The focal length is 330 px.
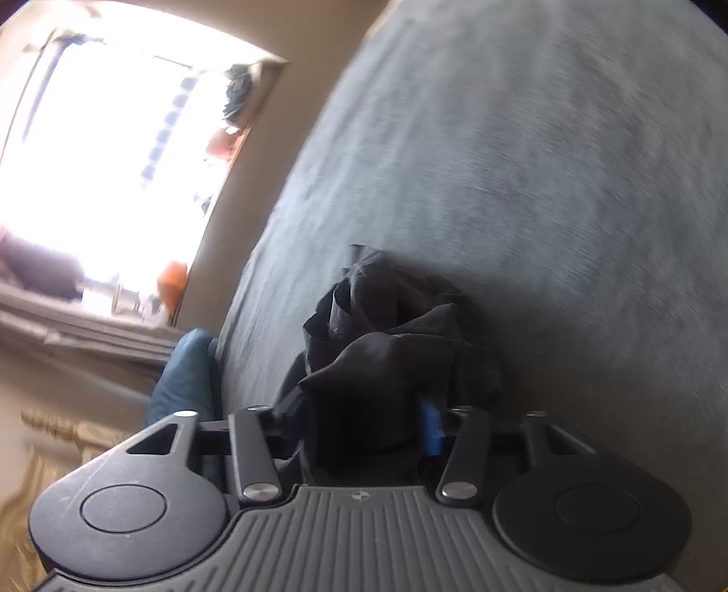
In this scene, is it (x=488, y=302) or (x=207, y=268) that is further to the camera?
(x=207, y=268)

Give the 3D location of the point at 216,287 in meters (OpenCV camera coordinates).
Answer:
(-0.694, -0.124, 1.515)

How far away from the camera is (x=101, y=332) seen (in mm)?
1230

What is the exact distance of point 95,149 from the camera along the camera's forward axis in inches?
56.84

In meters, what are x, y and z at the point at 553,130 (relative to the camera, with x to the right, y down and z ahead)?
(0.128, -0.123, 0.175)

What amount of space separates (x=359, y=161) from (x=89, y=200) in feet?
7.13

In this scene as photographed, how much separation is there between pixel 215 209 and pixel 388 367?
4.866 feet

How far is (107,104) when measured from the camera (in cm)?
132.5

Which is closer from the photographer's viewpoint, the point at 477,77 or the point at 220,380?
the point at 477,77

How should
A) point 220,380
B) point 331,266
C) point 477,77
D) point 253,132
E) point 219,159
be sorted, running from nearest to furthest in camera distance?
point 477,77 → point 331,266 → point 220,380 → point 253,132 → point 219,159

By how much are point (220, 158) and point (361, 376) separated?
1.82 m

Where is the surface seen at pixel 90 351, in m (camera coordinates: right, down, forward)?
(-1.240, 0.177, 1.172)

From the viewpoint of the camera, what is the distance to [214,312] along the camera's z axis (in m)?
1.57

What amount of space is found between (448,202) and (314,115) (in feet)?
4.16

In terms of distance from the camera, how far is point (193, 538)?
1.62 inches

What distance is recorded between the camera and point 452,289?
0.22m

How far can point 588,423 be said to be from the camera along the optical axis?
0.13 meters

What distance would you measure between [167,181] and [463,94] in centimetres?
203.5

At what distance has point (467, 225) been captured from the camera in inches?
9.15

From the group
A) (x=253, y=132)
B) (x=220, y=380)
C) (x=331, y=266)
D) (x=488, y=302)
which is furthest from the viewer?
(x=253, y=132)

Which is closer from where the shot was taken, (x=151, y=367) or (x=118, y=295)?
(x=151, y=367)

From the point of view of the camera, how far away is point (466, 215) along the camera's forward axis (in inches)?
9.34

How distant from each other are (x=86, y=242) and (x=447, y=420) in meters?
2.54
